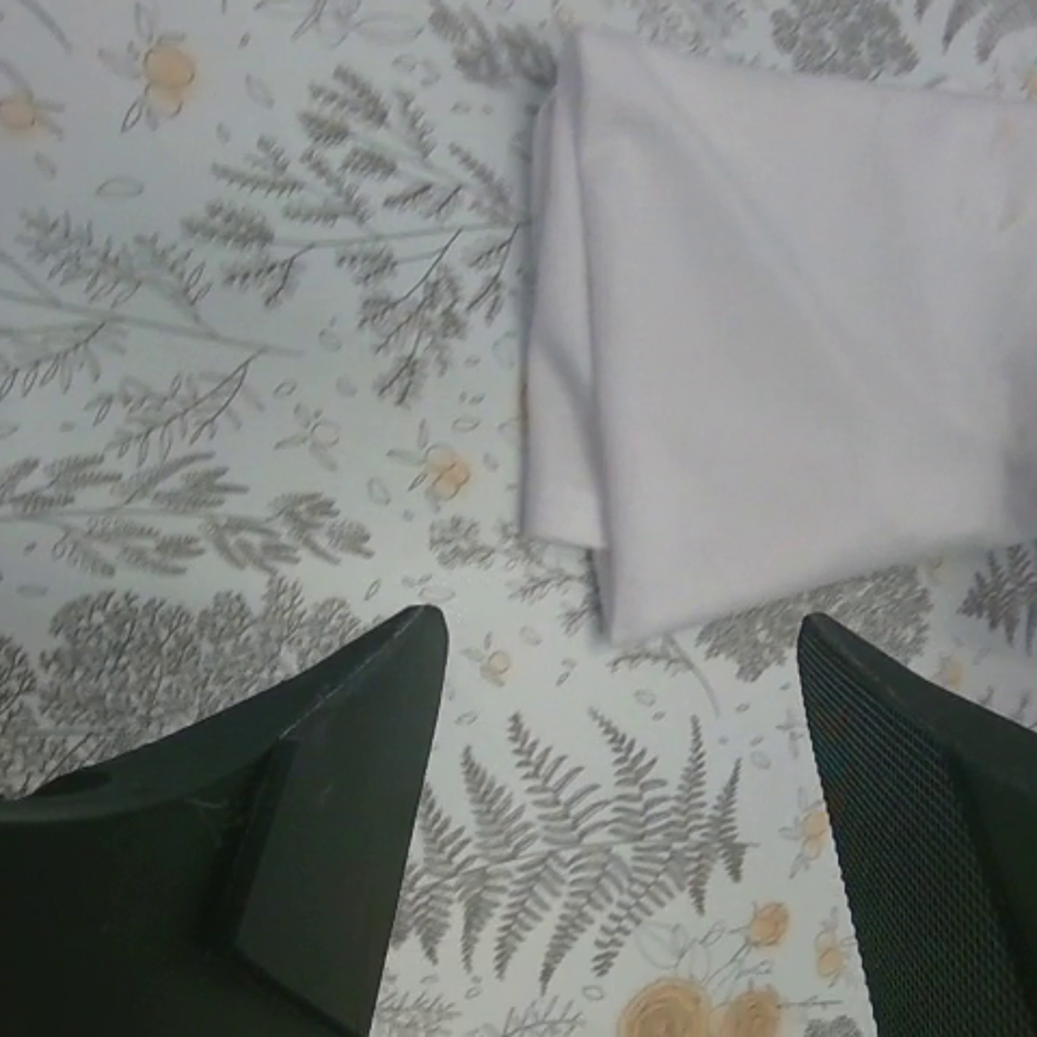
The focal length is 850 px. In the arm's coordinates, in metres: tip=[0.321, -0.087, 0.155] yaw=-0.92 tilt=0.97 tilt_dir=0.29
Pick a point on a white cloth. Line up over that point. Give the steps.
White cloth: pixel (800, 357)
Where the gripper would land: (421, 584)
Gap right in the image ≈ 0.129 m
Gap up in the image ≈ 0.080 m
Image right, in the arm's axes = (cos(yaw), sin(yaw)) = (cos(-0.92), sin(-0.92)) = (0.606, -0.796)
Image up, in the arm's axes = (-sin(yaw), cos(yaw)) = (0.796, 0.606)
Move = gap right · image right + gap up · image up = 0.129 · (0.606, -0.796) + 0.080 · (0.796, 0.606) = (0.142, -0.054) m
New position = tip + move = (0.321, -0.087) + (0.142, -0.054) = (0.463, -0.141) m
Distance to move = √(0.142² + (-0.054)²) = 0.152 m
Lined up before moving (within 0.02 m)? 0.152 ≥ 0.02, so no
